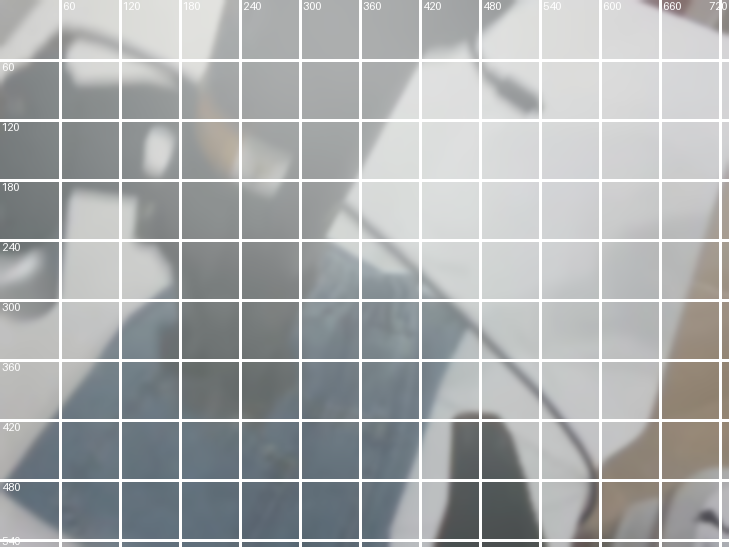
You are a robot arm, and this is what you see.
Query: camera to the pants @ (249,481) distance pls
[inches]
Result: 21
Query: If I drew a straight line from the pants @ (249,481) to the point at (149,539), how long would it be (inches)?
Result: 3
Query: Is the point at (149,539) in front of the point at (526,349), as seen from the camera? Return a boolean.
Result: True
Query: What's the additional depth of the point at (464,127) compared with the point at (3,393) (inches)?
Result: 5
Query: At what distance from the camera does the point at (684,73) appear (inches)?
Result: 30
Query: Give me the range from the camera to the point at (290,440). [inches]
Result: 22
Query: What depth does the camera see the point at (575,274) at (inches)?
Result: 26
